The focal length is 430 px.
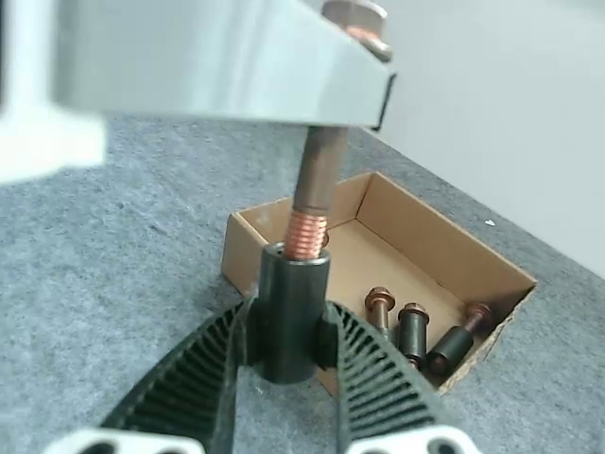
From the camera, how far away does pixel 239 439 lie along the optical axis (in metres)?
0.209

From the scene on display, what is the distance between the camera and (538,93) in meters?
0.411

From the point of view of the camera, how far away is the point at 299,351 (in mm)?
114

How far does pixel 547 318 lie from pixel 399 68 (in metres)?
0.316

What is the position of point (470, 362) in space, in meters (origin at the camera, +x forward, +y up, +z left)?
(0.239, -0.075, -0.088)

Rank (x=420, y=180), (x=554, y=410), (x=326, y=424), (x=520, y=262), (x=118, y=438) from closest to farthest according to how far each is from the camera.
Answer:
(x=118, y=438) → (x=326, y=424) → (x=554, y=410) → (x=520, y=262) → (x=420, y=180)

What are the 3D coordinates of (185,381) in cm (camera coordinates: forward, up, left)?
(8.8, -3.2, 2.6)

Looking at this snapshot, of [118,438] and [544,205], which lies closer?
[118,438]

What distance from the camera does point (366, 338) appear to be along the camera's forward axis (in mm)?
105

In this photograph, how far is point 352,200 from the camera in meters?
0.358

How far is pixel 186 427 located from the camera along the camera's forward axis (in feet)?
0.257

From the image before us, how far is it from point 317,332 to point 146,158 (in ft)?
1.054

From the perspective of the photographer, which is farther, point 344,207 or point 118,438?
point 344,207

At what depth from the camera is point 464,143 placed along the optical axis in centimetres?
47.3

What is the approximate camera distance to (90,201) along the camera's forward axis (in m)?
0.319

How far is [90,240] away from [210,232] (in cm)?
8.1

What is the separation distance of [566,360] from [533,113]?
0.776 feet

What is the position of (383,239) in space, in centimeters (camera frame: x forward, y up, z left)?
(36.6, -1.0, -6.0)

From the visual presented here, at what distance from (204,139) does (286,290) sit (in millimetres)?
362

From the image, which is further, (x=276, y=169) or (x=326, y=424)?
(x=276, y=169)

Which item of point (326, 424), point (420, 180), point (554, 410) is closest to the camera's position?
point (326, 424)

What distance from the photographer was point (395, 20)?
1.600 ft

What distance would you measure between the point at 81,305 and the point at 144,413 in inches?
7.72
